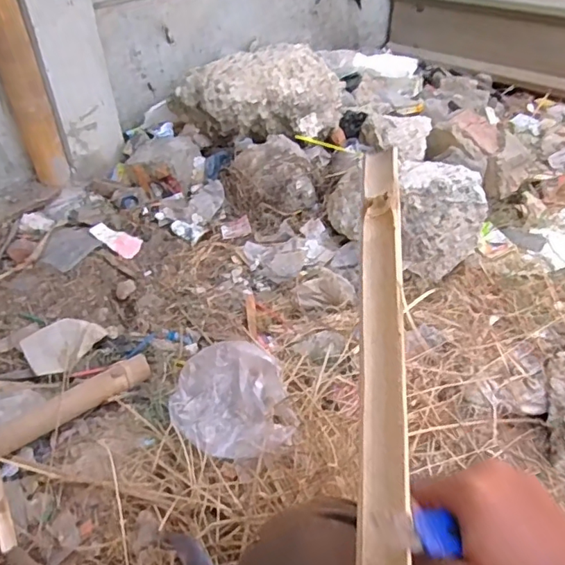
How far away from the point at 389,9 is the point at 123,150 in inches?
48.28

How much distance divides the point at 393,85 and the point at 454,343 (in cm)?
100.8

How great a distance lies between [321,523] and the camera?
37.5 centimetres

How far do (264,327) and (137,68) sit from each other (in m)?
0.888

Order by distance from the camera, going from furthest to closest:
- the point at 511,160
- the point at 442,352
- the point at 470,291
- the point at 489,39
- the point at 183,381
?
the point at 489,39, the point at 511,160, the point at 470,291, the point at 442,352, the point at 183,381

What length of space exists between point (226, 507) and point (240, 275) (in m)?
0.548

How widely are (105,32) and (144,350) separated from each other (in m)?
0.884

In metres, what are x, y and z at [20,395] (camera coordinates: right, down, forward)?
(-0.467, 0.201, 0.923)

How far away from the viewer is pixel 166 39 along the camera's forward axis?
4.906 ft

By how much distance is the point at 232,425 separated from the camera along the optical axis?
0.847m

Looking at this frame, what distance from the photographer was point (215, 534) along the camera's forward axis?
73.9cm

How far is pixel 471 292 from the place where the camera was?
1153 mm

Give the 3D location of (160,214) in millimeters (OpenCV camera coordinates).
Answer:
(-315, -175, 1338)

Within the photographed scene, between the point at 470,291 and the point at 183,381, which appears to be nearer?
the point at 183,381

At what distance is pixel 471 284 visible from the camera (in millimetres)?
1172

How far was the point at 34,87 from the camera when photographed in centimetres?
124.2

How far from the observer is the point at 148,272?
1180 millimetres

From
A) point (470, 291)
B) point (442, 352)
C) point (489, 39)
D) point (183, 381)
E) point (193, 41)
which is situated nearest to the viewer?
point (183, 381)

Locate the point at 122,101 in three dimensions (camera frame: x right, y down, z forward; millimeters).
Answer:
(-453, -512, 1465)

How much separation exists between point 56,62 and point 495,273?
1.164m

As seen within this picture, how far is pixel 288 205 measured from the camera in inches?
50.61

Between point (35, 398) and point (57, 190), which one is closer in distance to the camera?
point (35, 398)

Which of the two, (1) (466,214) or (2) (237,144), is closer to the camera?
(1) (466,214)
